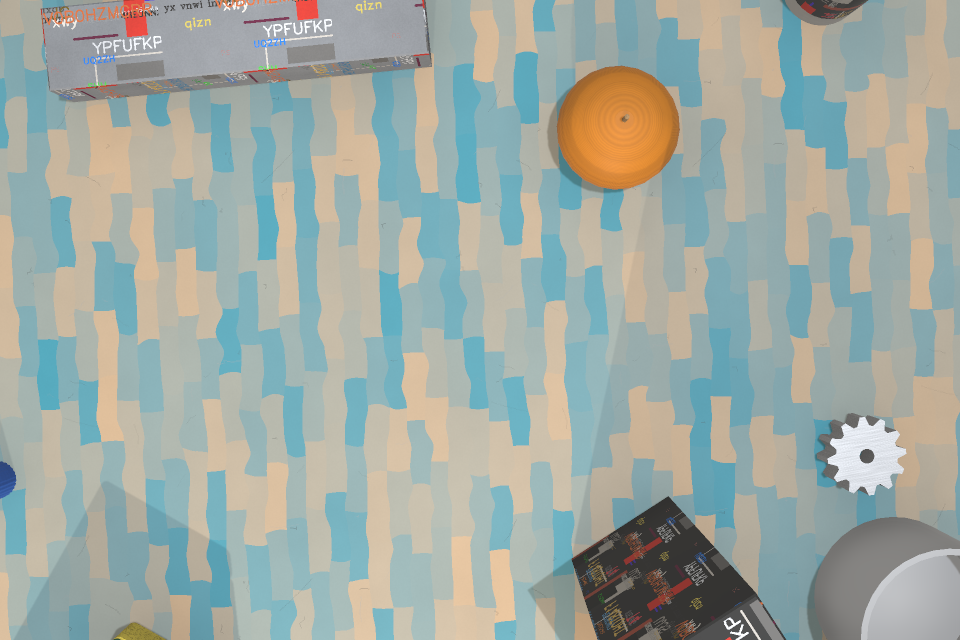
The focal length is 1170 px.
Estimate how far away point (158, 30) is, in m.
0.59
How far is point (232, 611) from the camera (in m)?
0.63
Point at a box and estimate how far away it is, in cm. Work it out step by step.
Position in the image: (225, 43)
Edges: (46, 56), (426, 18)
Apparent size = sqrt((426 - 46)^2 + (56 - 18)^2) = 382 px
Physical size ≈ 19.3 cm
Depth = focal length * physical size / apparent size = 1170 * 19.3 / 382 = 59.1 cm
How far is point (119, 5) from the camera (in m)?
0.59
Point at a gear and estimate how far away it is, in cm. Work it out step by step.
Position in the image: (870, 459)
Edges: (856, 490), (866, 416)
Apparent size = sqrt((866 - 856)^2 + (490 - 416)^2) = 75 px
Physical size ≈ 3.9 cm
Depth = focal length * physical size / apparent size = 1170 * 3.9 / 75 = 60.8 cm
